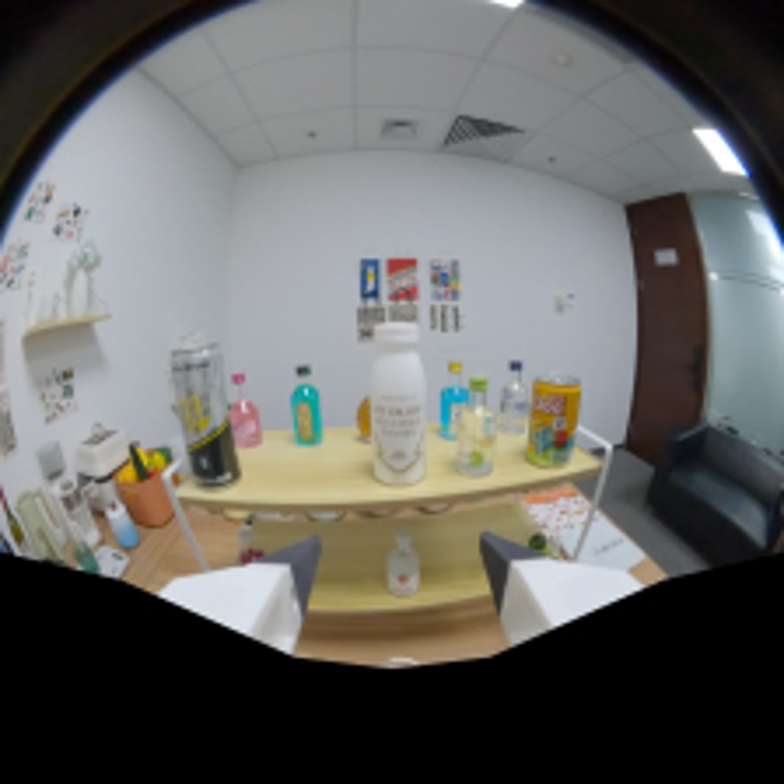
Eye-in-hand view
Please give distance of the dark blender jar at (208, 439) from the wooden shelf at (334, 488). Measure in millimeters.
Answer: 132 mm
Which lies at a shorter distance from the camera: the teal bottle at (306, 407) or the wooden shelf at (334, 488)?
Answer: the wooden shelf
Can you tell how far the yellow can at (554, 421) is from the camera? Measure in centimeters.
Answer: 27.7 cm
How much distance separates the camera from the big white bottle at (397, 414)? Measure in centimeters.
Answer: 26.4 cm
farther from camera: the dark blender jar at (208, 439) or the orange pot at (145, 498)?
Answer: the orange pot
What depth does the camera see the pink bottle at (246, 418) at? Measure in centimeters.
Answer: 36.7 cm
